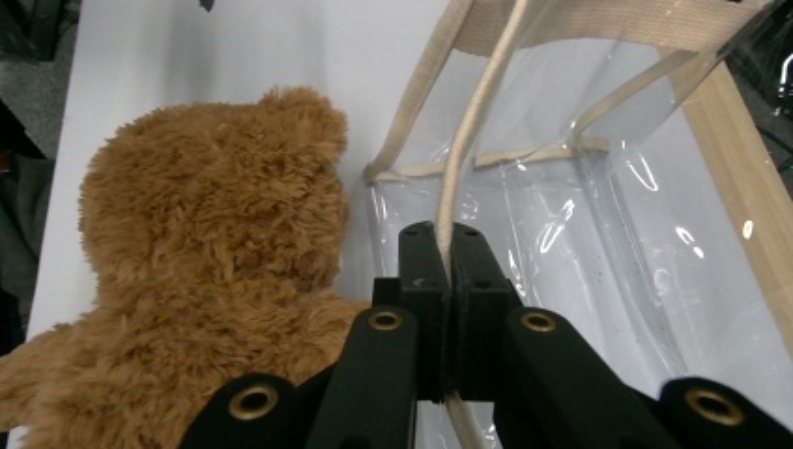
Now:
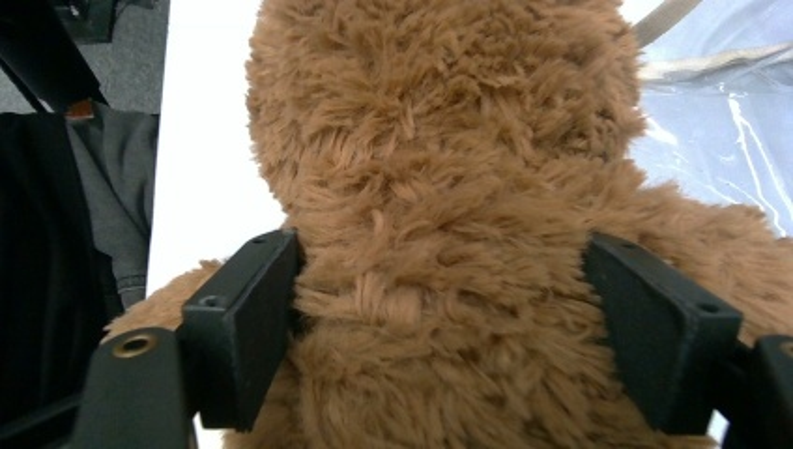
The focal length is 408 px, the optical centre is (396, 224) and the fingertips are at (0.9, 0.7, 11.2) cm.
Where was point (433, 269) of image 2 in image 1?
[137, 355]
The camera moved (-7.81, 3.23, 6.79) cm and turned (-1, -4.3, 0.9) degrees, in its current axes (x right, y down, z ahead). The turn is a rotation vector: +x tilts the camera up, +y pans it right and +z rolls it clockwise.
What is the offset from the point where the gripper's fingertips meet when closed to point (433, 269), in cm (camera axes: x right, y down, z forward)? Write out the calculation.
Same point in image 1: (137, 355)
Lens distortion: small
With the camera's turn undone = (137, 355) rotated by (1, 4.3, -0.9) degrees = (181, 345)
Disparity in x = 181 − 433 = -252 px
Pixels from centre = 181 − 396 = -215 px
Depth = (focal length × move right − pixels from centre × move ahead) / disparity = (408 × (-7.81) − (-215) × 6.79) / (-252) = (-3186.48 − (-1459.85)) / (-252) = -1726.63 / (-252) = 6.9 cm
Right of the camera = (x − centre x) × depth / focal length = (433 − 396) × 6.9 / 408 = 0.6 cm
Down from the camera = (y − centre y) × depth / focal length = (269 − 224) × 6.9 / 408 = 0.8 cm
Offset = (right, down, depth) − fingertips = (0.6, 0.8, 6.9) − (0.9, 0.7, 11.2) = (-0.3, 0.1, -4.3) cm
Is that point where the fingertips would close? maybe
